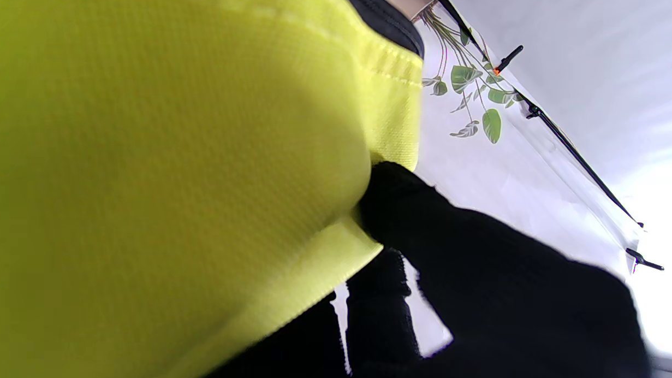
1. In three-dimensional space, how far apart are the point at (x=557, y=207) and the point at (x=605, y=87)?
approx 350 millimeters
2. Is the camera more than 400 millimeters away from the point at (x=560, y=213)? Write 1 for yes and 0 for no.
1
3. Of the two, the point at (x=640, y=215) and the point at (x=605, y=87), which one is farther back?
The point at (x=640, y=215).
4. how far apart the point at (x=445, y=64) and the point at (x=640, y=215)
I'd say 793 millimeters.
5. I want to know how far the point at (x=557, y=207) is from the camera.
848 millimeters or so.
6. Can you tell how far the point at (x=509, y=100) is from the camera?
Estimated at 940 millimeters.
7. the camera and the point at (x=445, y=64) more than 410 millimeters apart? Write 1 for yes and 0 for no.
1
